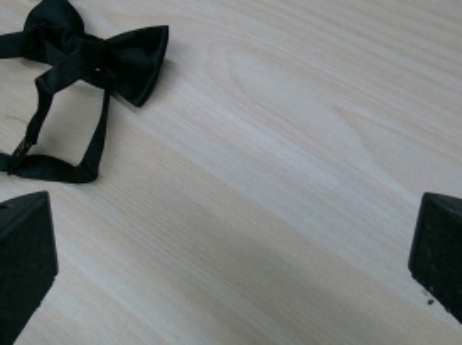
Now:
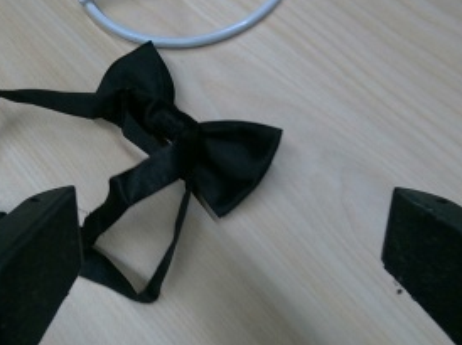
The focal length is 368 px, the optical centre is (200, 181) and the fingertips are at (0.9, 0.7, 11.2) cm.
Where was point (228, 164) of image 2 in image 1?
[131, 61]
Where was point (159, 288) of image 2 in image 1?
[96, 169]
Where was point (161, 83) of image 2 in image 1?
[71, 18]
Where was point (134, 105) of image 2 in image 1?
[50, 36]
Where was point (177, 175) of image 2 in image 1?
[88, 71]
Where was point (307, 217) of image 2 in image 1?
[206, 92]
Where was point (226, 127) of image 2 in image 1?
[126, 37]
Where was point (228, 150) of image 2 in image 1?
[129, 53]
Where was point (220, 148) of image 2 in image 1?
[123, 53]
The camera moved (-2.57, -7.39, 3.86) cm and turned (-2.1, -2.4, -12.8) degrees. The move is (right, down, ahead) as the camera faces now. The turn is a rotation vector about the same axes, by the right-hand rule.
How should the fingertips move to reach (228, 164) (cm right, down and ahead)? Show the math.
In image 1: (131, 61)
Lens distortion: small
Without the rotation = (131, 61) rotated by (2.1, 2.4, 12.8) degrees = (176, 36)
Shift in y = 36 - 164 = -128 px
Pixels from centre = 36 - 181 = -145 px
Depth = (focal length * move down - pixels from centre * move ahead) / shift = (368 * (-7.39) - (-145) * 3.86) / (-128) = (-2719.52 - (-559.7)) / (-128) = -2159.82 / (-128) = 16.9 cm
Right of the camera = (x - centre x) * depth / focal length = (228 - 200) * 16.9 / 368 = 1.3 cm
Down from the camera = (y - centre y) * depth / focal length = (164 - 181) * 16.9 / 368 = -0.8 cm
Offset = (right, down, depth) - fingertips = (1.3, -0.8, 16.9) - (0.9, 0.7, 11.2) = (0.4, -1.5, 5.7) cm
Between the fingers? no
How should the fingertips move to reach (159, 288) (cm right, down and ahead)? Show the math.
In image 1: (96, 169)
Lens distortion: small
Without the rotation = (96, 169) rotated by (2.1, 2.4, 12.8) degrees = (119, 135)
Shift in y = 135 - 288 = -153 px
Pixels from centre = 135 - 181 = -46 px
Depth = (focal length * move down - pixels from centre * move ahead) / shift = (368 * (-7.39) - (-46) * 3.86) / (-153) = (-2719.52 - (-177.56)) / (-153) = -2541.96 / (-153) = 16.6 cm
Right of the camera = (x - centre x) * depth / focal length = (159 - 200) * 16.6 / 368 = -1.8 cm
Down from the camera = (y - centre y) * depth / focal length = (288 - 181) * 16.6 / 368 = 4.8 cm
Offset = (right, down, depth) - fingertips = (-1.8, 4.8, 16.6) - (0.9, 0.7, 11.2) = (-2.7, 4.1, 5.4) cm
Between the fingers? no
